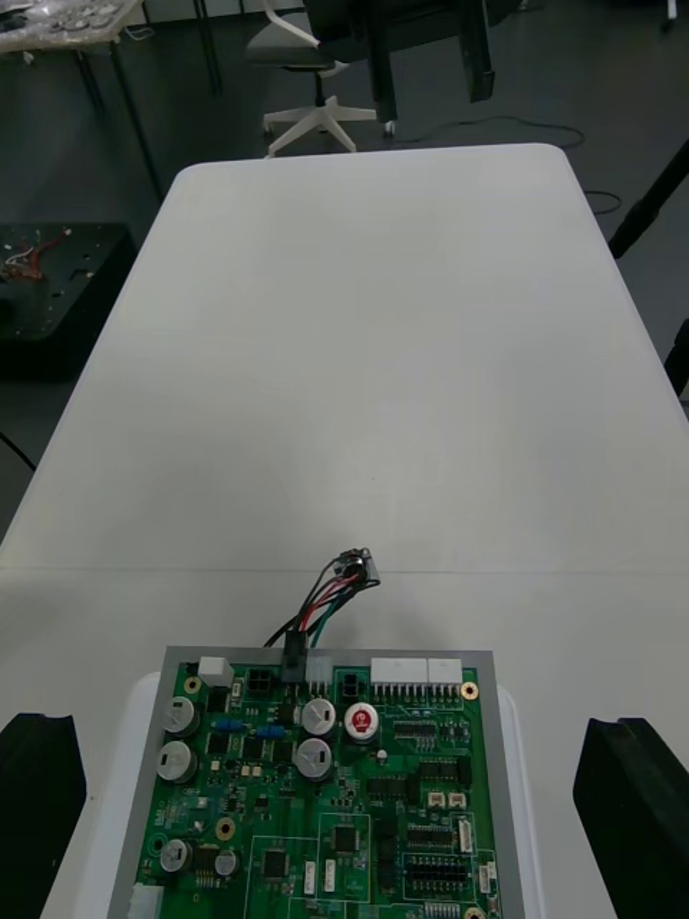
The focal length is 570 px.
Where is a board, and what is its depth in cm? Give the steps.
Location: (405, 799)
Endpoints: (154, 790), (488, 790)
Size in pixels = 488 - 154 = 334 px
Real size ≈ 17.4 cm
Depth = focal length * real size / size in pixels = 570 * 17.4 / 334 = 29.7 cm
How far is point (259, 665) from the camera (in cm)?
32.5
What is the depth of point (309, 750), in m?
0.288
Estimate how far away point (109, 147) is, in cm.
309.5
